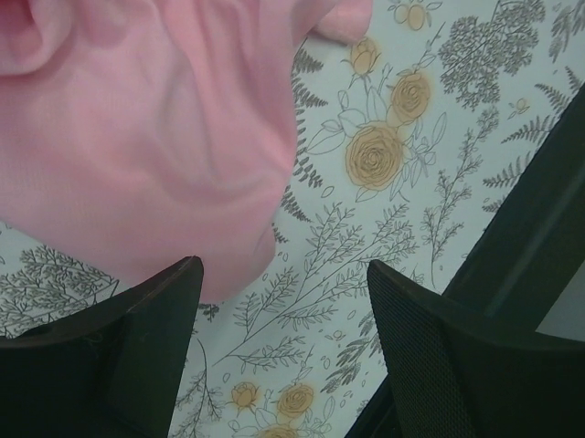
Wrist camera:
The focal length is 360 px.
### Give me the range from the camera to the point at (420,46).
8.1 inches

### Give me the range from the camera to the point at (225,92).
6.7 inches

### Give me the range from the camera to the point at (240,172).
7.1 inches

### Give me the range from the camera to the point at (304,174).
8.0 inches

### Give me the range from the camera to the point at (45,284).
6.9 inches

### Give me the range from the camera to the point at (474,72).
8.7 inches

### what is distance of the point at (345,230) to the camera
8.8 inches

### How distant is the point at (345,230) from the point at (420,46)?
4.5 inches

